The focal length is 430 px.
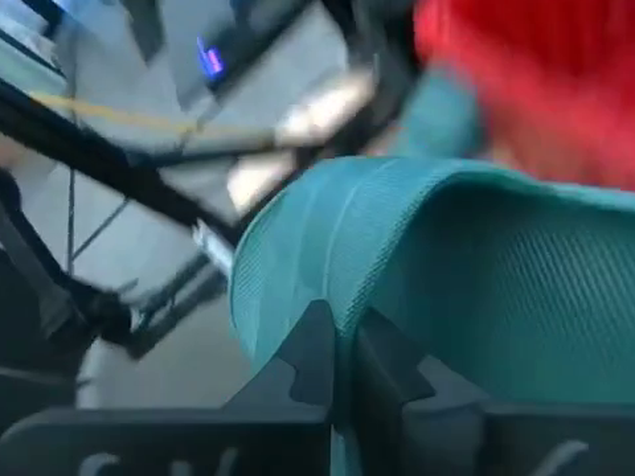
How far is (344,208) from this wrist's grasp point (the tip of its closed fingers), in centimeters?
2.7

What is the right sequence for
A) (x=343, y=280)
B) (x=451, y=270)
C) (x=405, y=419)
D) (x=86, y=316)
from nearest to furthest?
(x=405, y=419) < (x=343, y=280) < (x=451, y=270) < (x=86, y=316)

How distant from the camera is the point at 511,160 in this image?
36.9cm

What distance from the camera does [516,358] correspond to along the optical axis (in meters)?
0.129

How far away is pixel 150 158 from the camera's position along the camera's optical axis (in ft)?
1.606

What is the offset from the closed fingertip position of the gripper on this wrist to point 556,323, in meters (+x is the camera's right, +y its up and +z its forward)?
(0.062, -0.005, 0.014)

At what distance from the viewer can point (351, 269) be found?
0.325 feet

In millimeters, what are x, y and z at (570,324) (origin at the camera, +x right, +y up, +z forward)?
(71, -24, 122)

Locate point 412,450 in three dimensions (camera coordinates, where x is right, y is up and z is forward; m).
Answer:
(0.013, -0.029, 0.059)

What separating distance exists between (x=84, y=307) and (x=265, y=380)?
64.7 cm

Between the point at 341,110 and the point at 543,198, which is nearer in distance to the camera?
the point at 543,198

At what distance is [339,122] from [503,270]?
20.25 inches

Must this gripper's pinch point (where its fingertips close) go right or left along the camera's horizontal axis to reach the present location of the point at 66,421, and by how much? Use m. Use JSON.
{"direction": "left", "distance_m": 0.026}

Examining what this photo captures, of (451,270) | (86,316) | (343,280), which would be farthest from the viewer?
(86,316)

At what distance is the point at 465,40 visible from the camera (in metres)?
0.317

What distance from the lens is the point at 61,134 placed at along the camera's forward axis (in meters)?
0.424

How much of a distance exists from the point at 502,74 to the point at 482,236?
0.210 meters

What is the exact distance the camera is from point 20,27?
3.988 m

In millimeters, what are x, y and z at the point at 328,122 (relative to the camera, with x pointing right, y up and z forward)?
(16, 173, 642)

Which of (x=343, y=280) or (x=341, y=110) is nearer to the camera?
(x=343, y=280)

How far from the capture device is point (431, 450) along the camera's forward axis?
5.3 cm

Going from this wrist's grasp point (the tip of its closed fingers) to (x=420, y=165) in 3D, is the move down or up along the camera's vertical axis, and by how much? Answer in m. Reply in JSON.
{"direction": "up", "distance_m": 0.037}

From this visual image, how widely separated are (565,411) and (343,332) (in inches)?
2.25

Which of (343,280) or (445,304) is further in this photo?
(445,304)

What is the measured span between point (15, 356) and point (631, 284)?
235.8cm

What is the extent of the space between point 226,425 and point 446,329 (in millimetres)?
112

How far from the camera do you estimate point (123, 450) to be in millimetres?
34
